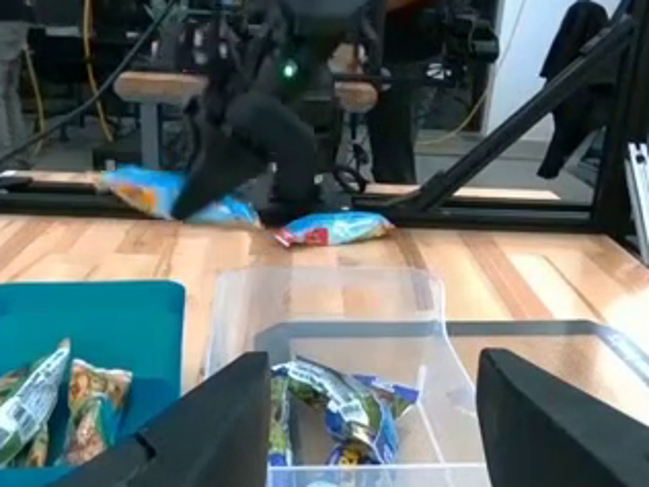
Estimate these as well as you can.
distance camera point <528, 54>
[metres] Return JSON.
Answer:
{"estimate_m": 3.55}
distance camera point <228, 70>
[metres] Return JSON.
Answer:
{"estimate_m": 0.48}
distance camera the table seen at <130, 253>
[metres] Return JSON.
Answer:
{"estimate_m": 0.66}
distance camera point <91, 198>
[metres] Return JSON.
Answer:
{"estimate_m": 0.79}
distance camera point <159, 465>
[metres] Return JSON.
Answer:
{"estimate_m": 0.07}
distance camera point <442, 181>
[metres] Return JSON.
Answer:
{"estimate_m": 0.76}
